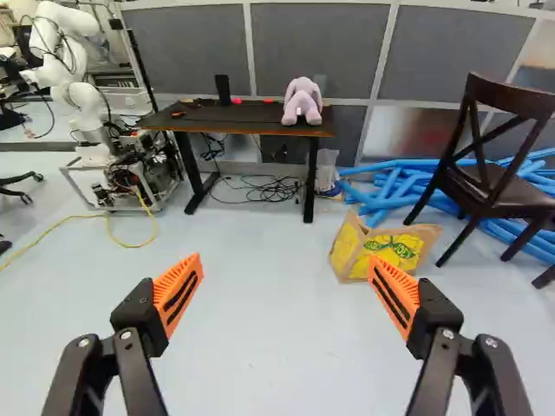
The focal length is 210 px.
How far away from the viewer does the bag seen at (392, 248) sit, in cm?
103 cm
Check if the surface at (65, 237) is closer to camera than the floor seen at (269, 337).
No
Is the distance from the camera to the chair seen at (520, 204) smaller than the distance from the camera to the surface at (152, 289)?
No
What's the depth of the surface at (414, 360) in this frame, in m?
0.85 m
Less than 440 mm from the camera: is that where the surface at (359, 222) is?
No
